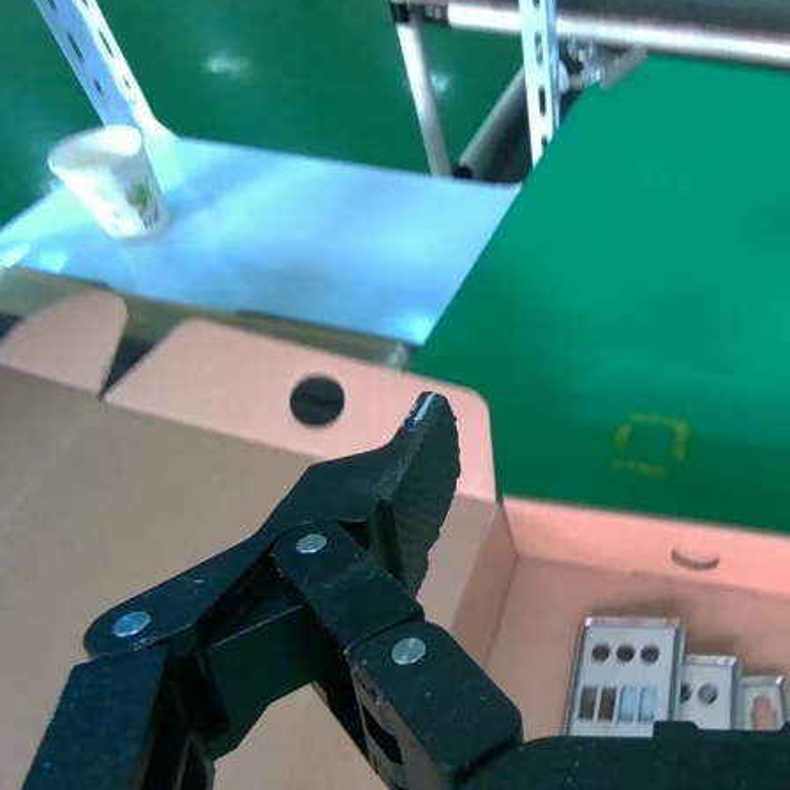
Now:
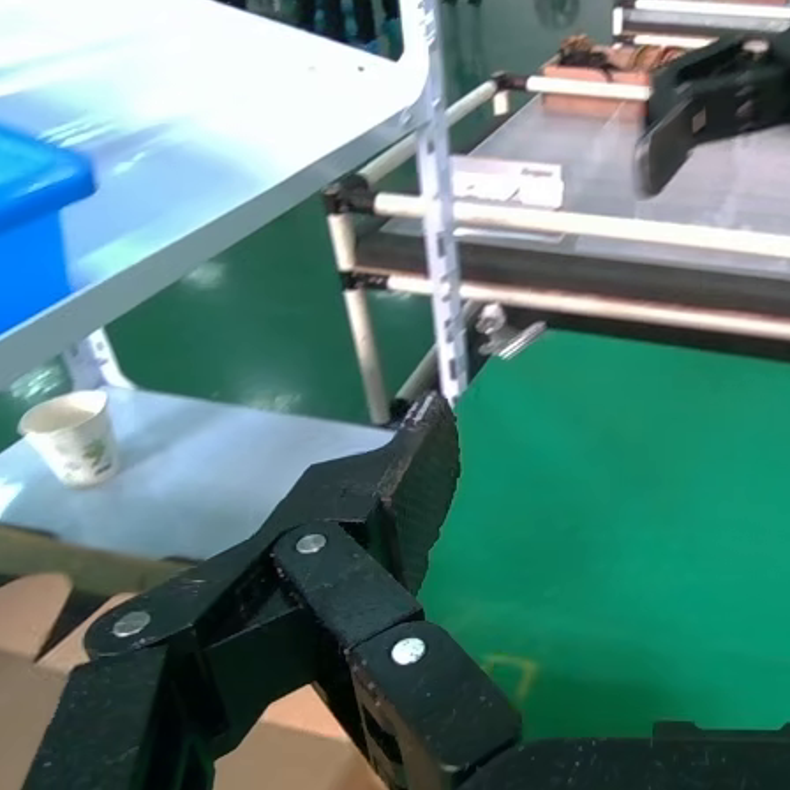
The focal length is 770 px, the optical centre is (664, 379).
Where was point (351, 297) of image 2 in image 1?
[405, 34]
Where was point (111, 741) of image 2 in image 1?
on the gripper
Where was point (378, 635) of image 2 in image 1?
on the gripper
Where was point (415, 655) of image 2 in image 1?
on the gripper
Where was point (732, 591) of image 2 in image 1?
out of view
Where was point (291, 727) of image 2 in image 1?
hidden
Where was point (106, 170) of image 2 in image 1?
out of view
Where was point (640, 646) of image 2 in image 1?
out of view
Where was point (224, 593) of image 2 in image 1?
on the gripper
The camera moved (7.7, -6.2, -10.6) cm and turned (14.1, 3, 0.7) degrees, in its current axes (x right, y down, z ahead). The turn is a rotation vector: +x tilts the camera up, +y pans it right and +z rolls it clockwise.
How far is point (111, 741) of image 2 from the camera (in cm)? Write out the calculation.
Match in image 1: it moves with the camera, so can't triangulate
Depth: about 7.5 cm
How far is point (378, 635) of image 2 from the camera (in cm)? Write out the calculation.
Match in image 1: it moves with the camera, so can't triangulate
Depth: about 8.9 cm
